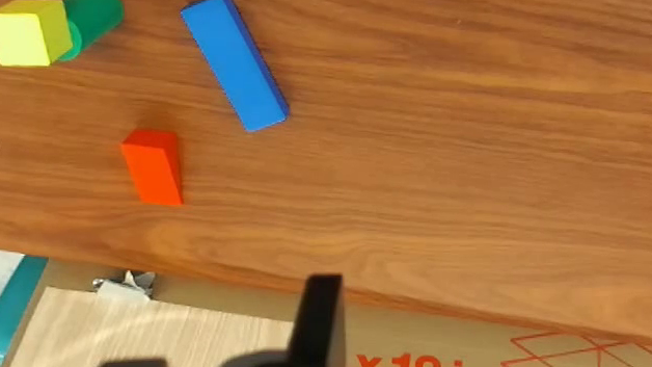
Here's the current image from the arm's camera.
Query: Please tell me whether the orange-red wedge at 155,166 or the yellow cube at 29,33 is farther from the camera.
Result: The orange-red wedge
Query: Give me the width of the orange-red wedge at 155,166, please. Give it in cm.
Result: 3.8 cm
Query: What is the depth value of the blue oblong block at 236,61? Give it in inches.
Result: 19.4 in
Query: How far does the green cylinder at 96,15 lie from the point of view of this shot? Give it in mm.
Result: 468 mm
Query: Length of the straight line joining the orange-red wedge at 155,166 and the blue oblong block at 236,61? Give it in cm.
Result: 10.7 cm
